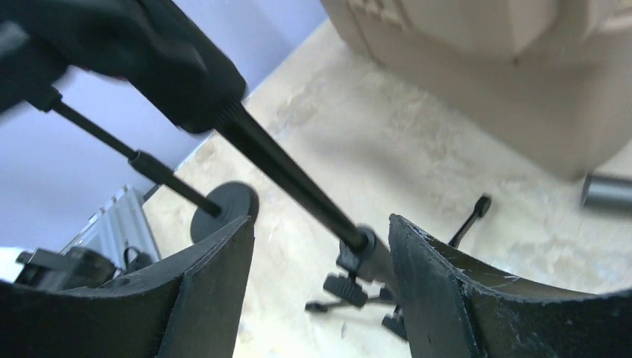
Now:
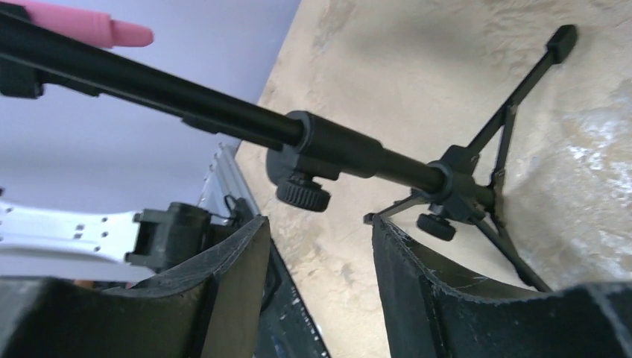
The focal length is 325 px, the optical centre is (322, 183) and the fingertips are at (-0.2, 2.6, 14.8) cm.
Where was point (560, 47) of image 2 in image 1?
[484, 208]
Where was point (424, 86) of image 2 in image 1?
[374, 201]
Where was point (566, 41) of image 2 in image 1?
[487, 205]
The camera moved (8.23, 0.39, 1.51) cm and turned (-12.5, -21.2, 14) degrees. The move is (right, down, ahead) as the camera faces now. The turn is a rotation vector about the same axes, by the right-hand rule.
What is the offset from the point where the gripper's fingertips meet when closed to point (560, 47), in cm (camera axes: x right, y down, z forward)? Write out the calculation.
In image 1: (484, 208)
Lens distortion: small
Without the rotation = (484, 208) rotated by (12.5, 21.2, -14) degrees = (677, 60)
Shift in x = 677 − 560 = 117 px
Pixels from centre = 677 − 322 = 355 px
Depth = (focal length × move right − pixels from centre × move ahead) ÷ shift = (325 × 8.23 − 355 × 1.51) ÷ 117 = (2674.75 − 536.05) ÷ 117 = 2138.7 ÷ 117 = 18.3 cm
Right of the camera ≈ 13.7 cm
Down from the camera ≈ -7.7 cm
From the fingertips = (right, down, depth) − fingertips = (13.7, -7.7, 18.3) − (-0.2, 2.6, 14.8) = (13.9, -10.3, 3.5) cm
Between the fingers? no
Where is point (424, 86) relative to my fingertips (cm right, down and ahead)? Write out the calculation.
In image 1: (374, 201)
Lens distortion: small
Without the rotation = (374, 201) rotated by (12.5, 21.2, -14) degrees = (507, 95)
Shift in x = 507 − 424 = 83 px
Pixels from centre = 507 − 322 = 185 px
Depth = (focal length × move right − pixels from centre × move ahead) ÷ shift = (325 × 8.23 − 185 × 1.51) ÷ 83 = (2674.75 − 279.35) ÷ 83 = 2395.4 ÷ 83 = 28.9 cm
Right of the camera = (x − centre x) × depth ÷ focal length = (424 − 322) × 28.9 ÷ 325 = 9.1 cm
Down from the camera = (y − centre y) × depth ÷ focal length = (86 − 183) × 28.9 ÷ 325 = -8.6 cm
From the fingertips = (right, down, depth) − fingertips = (9.1, -8.6, 28.9) − (-0.2, 2.6, 14.8) = (9.3, -11.2, 14.1) cm
Between the fingers? no
